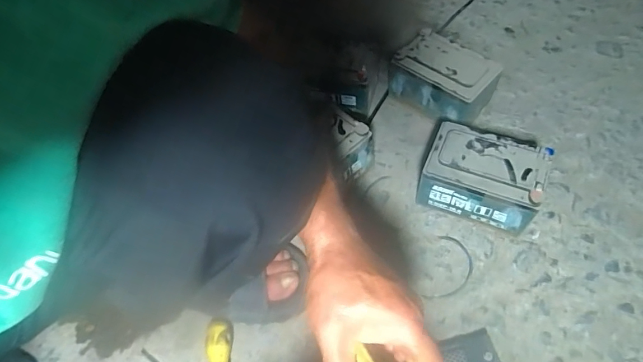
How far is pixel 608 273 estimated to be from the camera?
20.72 inches

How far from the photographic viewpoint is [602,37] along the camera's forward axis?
77.0 centimetres

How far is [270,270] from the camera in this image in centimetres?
53.3

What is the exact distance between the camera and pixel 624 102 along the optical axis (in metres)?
0.671

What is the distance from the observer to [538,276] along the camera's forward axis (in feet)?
1.745

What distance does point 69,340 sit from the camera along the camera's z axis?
1.755 feet

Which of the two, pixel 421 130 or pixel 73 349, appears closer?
pixel 73 349

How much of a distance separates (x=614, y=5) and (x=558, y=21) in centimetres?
14.0

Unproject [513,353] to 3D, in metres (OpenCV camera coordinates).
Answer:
(0.235, 0.211, 0.485)

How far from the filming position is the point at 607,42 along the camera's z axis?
29.81 inches

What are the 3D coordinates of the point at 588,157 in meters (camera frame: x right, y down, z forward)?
(0.422, -0.038, 0.626)

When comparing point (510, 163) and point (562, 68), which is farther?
point (562, 68)

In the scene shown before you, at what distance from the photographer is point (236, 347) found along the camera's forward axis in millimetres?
511

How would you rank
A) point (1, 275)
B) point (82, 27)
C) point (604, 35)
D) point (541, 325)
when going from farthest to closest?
point (604, 35)
point (541, 325)
point (1, 275)
point (82, 27)

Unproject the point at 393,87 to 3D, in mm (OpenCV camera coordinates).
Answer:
(125, -163, 692)

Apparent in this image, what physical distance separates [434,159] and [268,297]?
0.933 feet

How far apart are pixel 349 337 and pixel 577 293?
0.400 metres

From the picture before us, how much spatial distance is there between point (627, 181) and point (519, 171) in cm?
22.4

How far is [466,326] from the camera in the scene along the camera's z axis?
19.69 inches

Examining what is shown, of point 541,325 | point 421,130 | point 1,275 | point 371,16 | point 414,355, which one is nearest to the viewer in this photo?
point 1,275

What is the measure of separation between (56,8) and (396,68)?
55.6cm

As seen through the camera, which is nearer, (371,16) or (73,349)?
(73,349)

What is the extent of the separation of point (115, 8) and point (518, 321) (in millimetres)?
537
